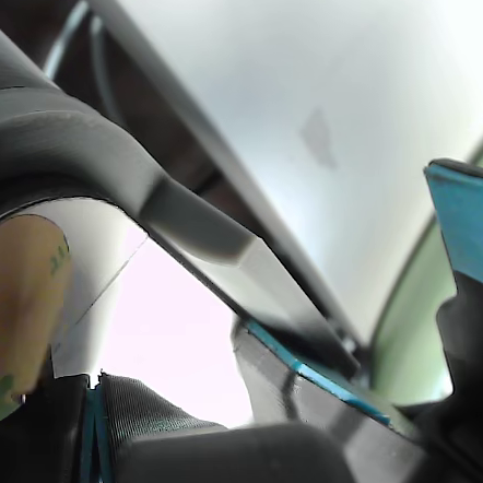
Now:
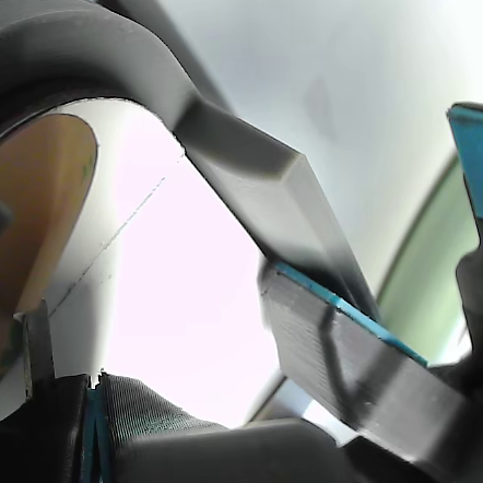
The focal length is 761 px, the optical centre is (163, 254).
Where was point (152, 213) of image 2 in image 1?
[120, 290]
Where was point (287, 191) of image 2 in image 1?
[246, 273]
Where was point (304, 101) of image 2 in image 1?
[302, 131]
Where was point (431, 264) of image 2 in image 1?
[433, 284]
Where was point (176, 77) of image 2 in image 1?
[141, 162]
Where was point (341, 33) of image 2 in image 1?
[340, 63]
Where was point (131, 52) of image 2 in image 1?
[95, 145]
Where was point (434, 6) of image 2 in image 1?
[436, 31]
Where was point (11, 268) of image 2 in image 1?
out of view
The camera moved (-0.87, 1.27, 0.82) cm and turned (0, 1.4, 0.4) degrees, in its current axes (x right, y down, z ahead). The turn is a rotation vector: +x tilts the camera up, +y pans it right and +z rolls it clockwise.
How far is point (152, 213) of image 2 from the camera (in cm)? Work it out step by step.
In image 1: (120, 290)
Lens distortion: small
Without the rotation = (120, 290) rotated by (0, -1.4, -0.4) degrees = (102, 290)
Shift in y = 290 - 213 = 77 px
Pixels from centre = 290 - 254 = 36 px
Depth = (focal length * move down - pixels from centre * move ahead) / shift = (761 * 1.27 - 36 * 0.82) / 77 = (966.47 - 29.52) / 77 = 936.95 / 77 = 12.2 cm
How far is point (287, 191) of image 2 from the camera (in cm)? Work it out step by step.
In image 1: (246, 273)
Lens distortion: small
Without the rotation = (246, 273) rotated by (0, -1.4, -0.4) degrees = (227, 272)
Shift in y = 272 - 191 = 81 px
Pixels from centre = 272 - 254 = 18 px
Depth = (focal length * move down - pixels from centre * move ahead) / shift = (761 * 1.27 - 18 * 0.82) / 81 = (966.47 - 14.76) / 81 = 951.71 / 81 = 11.7 cm
